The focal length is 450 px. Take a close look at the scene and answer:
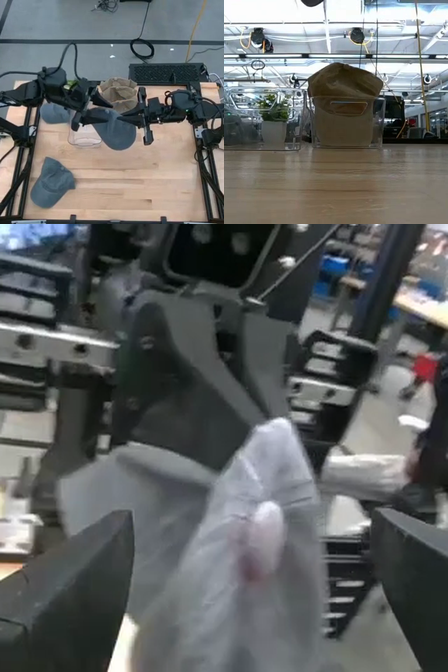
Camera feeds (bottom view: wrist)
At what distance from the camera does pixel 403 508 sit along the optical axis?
0.818 m

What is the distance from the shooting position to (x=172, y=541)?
14.3 centimetres

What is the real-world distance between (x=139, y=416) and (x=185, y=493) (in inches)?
1.81

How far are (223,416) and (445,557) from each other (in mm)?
86

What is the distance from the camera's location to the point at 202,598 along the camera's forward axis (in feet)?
0.339

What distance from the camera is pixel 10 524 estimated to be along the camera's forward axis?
0.669 m

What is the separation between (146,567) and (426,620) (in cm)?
8.7

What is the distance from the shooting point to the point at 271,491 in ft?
0.357

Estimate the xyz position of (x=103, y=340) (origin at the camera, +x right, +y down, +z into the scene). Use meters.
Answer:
(-0.048, -0.043, 0.178)

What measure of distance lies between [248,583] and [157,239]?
154mm

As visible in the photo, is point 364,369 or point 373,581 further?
point 373,581

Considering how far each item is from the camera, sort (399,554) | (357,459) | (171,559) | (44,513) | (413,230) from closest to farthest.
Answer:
(399,554) < (171,559) < (413,230) < (44,513) < (357,459)

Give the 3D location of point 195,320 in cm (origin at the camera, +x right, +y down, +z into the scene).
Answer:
(-1.1, -4.8, 16.9)

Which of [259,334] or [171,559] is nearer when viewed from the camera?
[171,559]

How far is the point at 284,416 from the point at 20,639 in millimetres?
113

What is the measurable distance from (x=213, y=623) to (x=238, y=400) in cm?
7.3

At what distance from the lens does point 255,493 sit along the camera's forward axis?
0.107 m

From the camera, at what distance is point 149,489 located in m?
0.154

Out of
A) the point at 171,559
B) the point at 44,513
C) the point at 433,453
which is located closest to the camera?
the point at 171,559

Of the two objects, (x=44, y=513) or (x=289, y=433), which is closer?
(x=289, y=433)

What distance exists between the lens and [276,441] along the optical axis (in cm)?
11.4

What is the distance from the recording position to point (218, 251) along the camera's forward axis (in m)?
0.198

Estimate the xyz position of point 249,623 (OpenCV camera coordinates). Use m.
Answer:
(0.006, 0.042, 0.108)
